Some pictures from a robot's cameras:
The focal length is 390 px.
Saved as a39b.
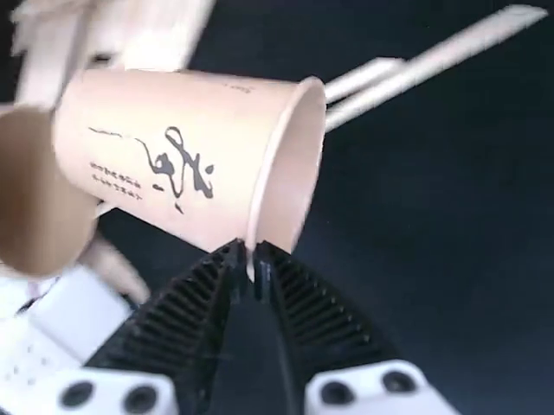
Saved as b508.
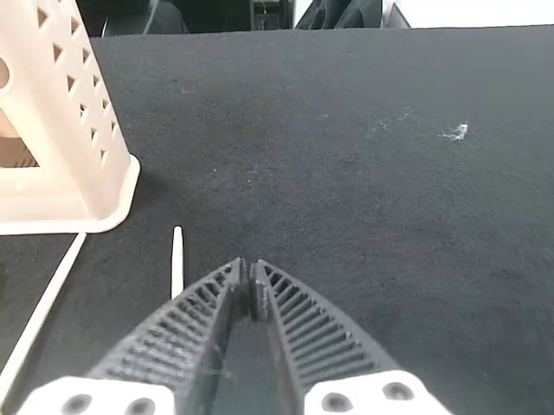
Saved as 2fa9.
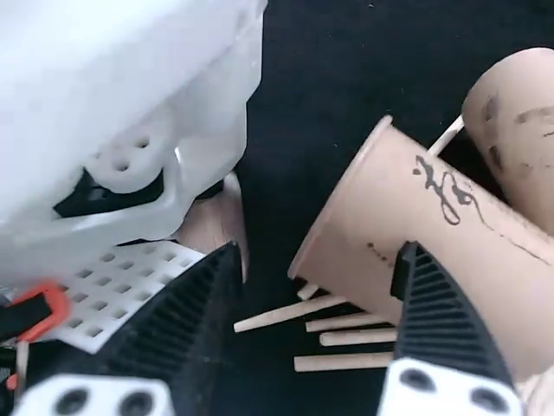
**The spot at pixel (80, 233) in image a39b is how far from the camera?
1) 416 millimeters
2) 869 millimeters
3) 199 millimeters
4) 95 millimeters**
3)

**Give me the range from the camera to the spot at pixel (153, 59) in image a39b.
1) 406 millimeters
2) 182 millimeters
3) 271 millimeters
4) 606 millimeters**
2)

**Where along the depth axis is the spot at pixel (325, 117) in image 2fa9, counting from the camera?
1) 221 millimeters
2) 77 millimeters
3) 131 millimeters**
1)

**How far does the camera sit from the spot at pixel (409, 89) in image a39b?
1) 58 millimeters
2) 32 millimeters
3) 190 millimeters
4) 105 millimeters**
3)

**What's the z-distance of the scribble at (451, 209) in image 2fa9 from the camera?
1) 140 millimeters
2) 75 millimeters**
1)

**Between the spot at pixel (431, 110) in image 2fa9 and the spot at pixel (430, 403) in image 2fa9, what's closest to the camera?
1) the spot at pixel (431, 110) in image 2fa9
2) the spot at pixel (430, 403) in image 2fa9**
2)

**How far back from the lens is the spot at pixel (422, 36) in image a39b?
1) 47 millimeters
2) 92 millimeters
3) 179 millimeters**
3)

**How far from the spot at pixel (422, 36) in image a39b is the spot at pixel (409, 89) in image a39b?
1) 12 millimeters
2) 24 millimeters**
2)

